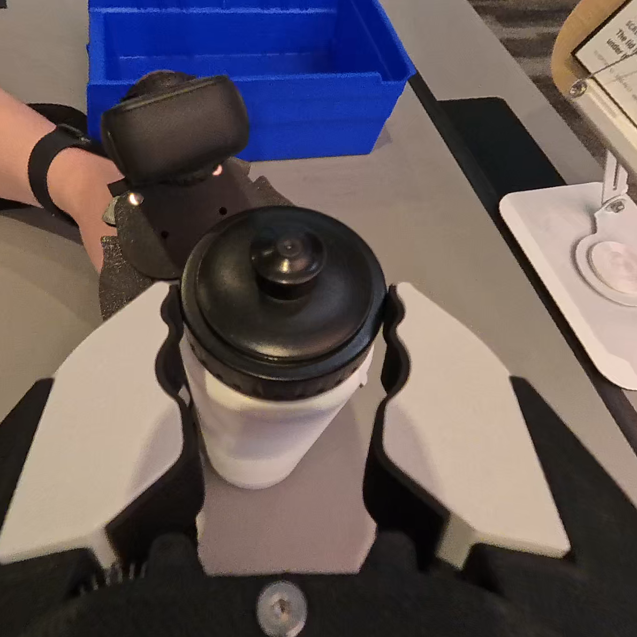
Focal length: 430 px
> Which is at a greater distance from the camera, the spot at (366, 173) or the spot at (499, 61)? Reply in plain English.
the spot at (499, 61)
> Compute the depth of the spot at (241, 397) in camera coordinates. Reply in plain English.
It's 0.136 meters away.
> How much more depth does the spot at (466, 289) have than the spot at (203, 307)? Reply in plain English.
About 0.291 meters further away.
